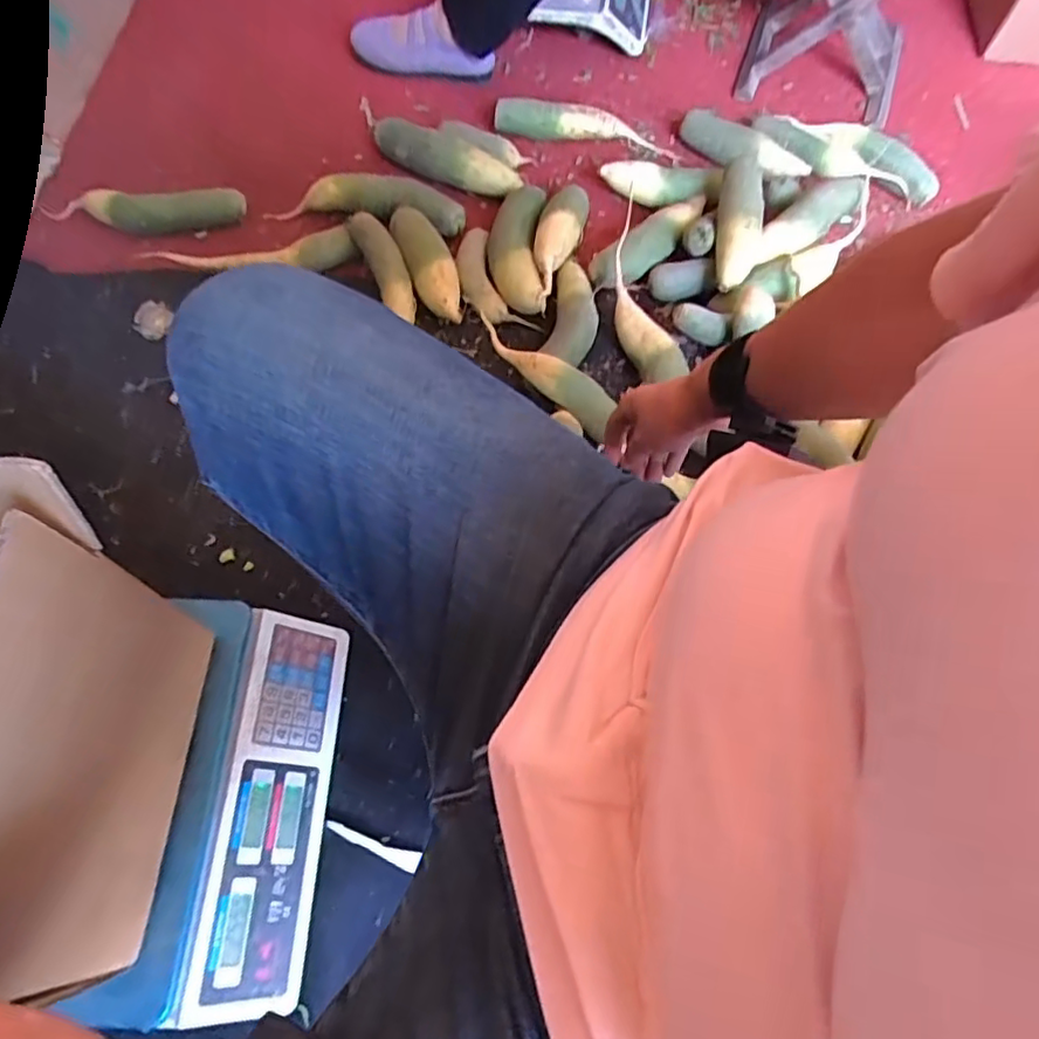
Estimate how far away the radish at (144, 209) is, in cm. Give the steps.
Opposite edges: (44, 213), (246, 211)
Real span ~ 28.9 cm
Span in pixels = sqrt((246 - 44)**2 + (213 - 211)**2) = 202 px
Focal length ~ 670 px
Distance from the camera = focal length * real span / span in pixels = 670 * 28.9 / 202 = 95.9 cm
